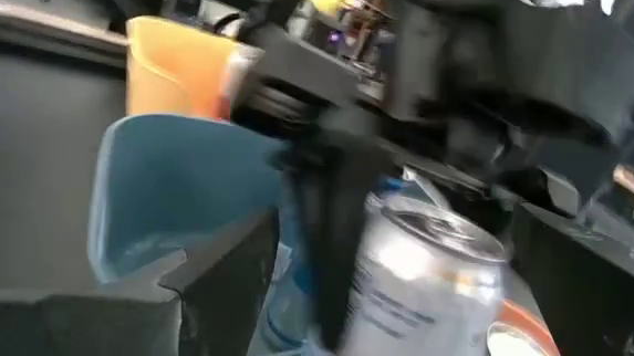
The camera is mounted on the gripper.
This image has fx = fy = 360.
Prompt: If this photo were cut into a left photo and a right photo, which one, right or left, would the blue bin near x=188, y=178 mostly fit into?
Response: left

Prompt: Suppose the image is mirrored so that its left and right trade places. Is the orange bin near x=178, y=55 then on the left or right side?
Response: right

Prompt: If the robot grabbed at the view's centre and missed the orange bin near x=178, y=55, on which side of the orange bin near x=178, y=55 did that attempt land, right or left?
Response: right

